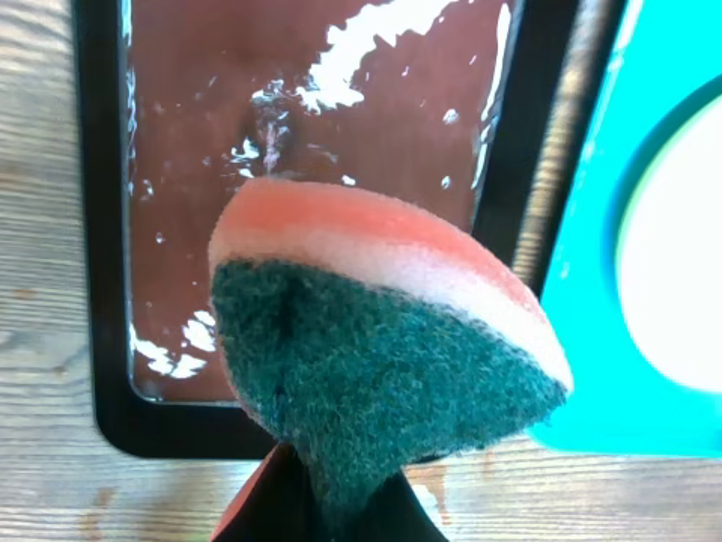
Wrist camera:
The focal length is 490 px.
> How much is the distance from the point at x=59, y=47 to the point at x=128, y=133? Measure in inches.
~1.7 in
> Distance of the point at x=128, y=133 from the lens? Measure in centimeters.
~21.4 cm
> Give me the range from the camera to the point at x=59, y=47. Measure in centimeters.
~20.0 cm
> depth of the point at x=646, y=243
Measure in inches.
~10.8 in
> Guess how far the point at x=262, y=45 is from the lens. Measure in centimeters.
~21.1 cm
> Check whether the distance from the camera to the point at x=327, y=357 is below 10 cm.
Yes
